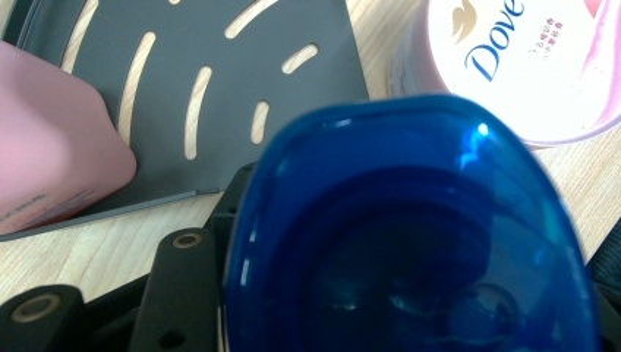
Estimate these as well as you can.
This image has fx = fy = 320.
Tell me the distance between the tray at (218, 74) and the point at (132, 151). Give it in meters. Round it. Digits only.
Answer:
0.07
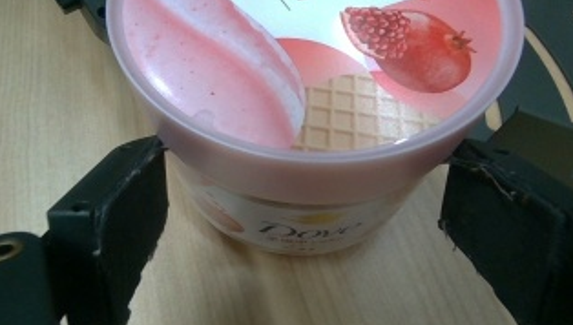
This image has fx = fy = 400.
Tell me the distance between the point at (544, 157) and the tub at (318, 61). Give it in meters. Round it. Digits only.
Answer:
0.12
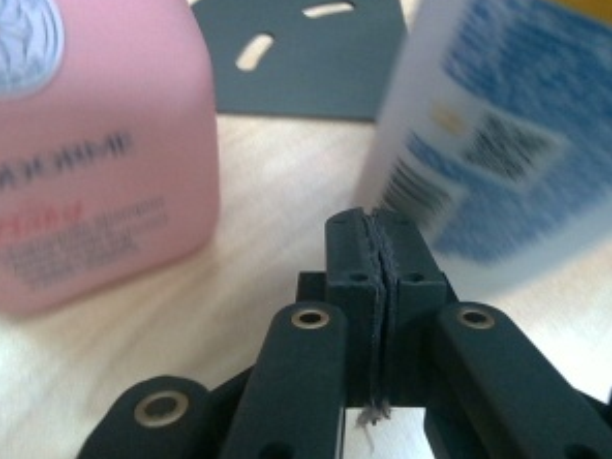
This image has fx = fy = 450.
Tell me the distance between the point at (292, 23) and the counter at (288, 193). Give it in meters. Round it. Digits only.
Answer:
0.09
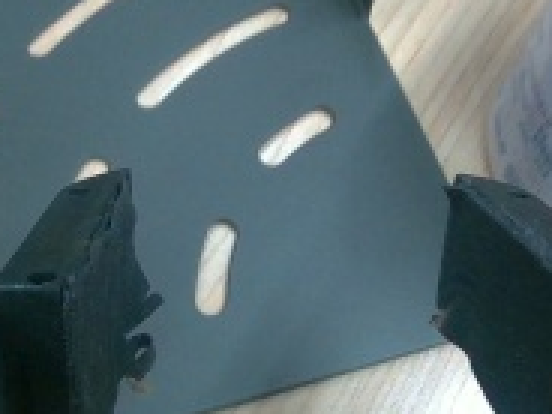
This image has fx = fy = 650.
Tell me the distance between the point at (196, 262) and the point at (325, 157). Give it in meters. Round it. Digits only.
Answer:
0.05
